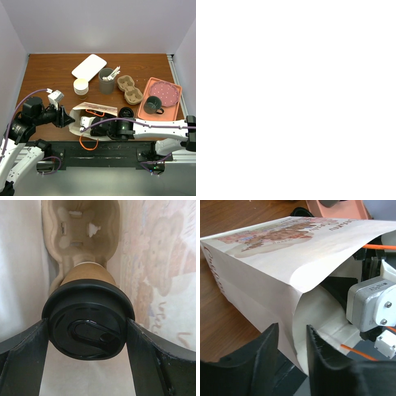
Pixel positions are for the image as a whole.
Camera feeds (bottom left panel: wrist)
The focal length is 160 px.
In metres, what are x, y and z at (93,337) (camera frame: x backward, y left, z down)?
(-0.141, 0.004, 0.034)

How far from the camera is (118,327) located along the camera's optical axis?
0.131 metres

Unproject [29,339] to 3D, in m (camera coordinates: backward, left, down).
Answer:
(-0.088, 0.039, 0.024)

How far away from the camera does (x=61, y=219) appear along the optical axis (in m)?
0.198

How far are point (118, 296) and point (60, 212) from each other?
135 mm

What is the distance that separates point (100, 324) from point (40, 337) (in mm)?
47

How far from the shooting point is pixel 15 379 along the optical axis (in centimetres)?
6.9

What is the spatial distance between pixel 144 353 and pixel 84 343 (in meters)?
0.067

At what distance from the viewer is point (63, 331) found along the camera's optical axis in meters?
0.135

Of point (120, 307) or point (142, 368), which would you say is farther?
point (120, 307)

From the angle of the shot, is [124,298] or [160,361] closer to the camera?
[160,361]

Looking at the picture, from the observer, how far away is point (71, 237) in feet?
0.692

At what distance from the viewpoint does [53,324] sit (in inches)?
5.11

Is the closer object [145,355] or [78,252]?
[145,355]

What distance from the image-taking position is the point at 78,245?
0.217 m

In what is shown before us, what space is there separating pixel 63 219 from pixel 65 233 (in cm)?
1.6

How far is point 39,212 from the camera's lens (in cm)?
18.8
